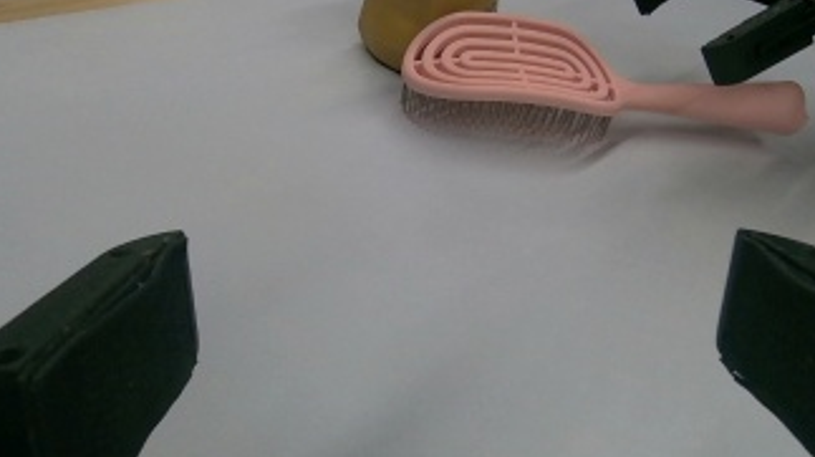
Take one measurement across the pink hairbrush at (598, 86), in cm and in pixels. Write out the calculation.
Real size ≈ 21.6 cm
Edge pixels: (405, 63), (803, 112)
Apparent size = sqrt((803 - 405)^2 + (112 - 63)^2) = 401 px
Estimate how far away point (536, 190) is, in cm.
26.0
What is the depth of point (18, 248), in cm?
19.4
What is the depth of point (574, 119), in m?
0.295
